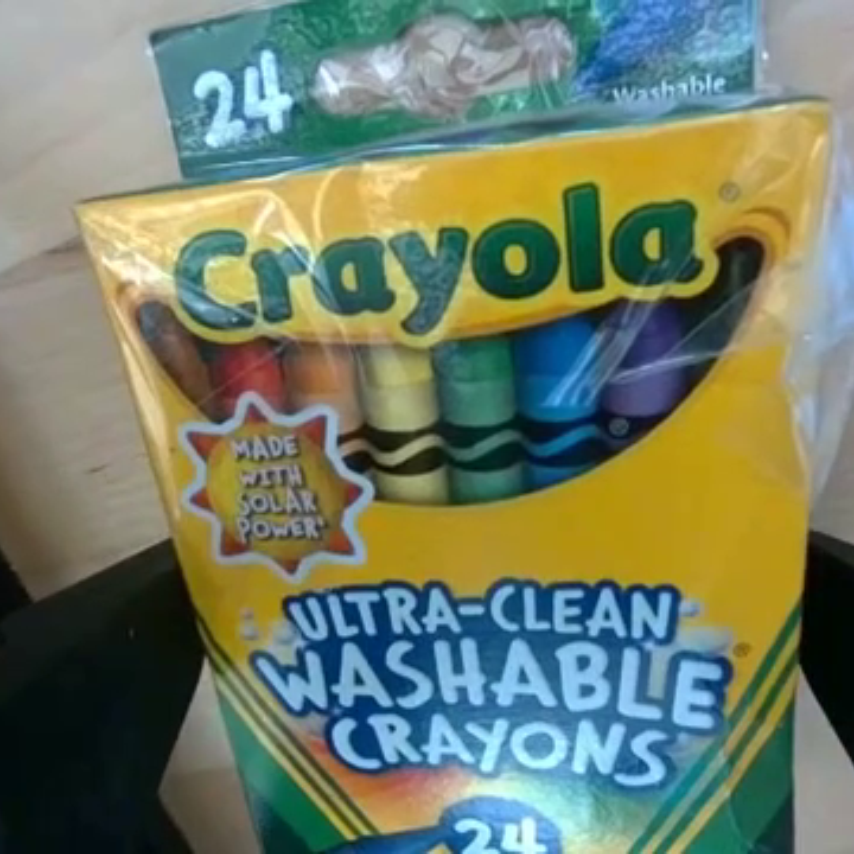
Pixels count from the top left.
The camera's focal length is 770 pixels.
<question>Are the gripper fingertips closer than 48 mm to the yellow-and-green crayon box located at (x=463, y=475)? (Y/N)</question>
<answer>Y</answer>
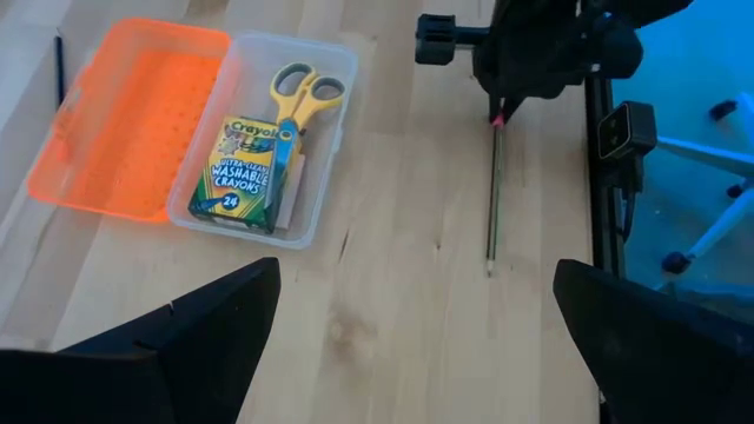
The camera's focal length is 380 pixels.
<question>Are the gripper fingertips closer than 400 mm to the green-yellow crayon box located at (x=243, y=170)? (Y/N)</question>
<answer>Y</answer>
